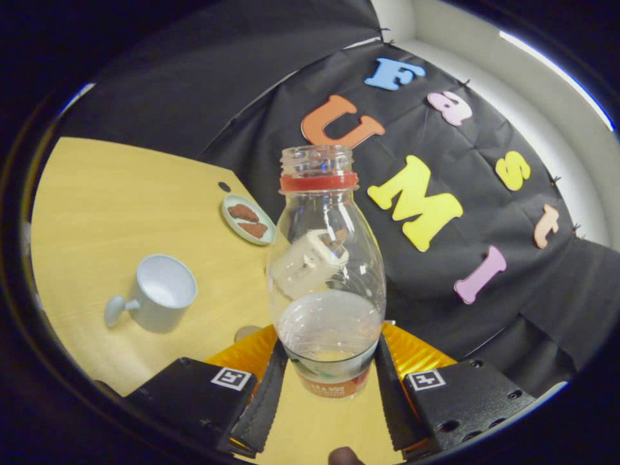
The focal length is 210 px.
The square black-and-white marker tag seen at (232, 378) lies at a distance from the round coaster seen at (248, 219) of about 25.6 in.
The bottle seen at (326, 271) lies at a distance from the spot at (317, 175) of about 1.8 in.
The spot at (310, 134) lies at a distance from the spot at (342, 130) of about 5.7 in.
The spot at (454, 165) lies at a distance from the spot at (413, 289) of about 25.4 in.
